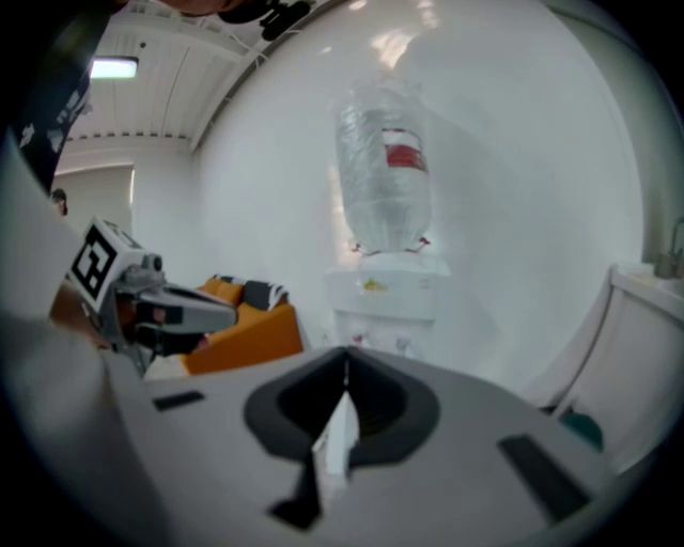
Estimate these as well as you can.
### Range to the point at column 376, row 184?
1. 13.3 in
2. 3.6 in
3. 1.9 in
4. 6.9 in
1

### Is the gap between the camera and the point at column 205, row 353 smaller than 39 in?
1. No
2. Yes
2

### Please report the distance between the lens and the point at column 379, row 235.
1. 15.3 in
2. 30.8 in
1

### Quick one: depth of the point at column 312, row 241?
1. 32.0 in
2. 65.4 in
1

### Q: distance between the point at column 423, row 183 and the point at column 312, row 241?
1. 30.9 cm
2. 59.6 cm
2

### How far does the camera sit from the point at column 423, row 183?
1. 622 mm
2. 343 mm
2

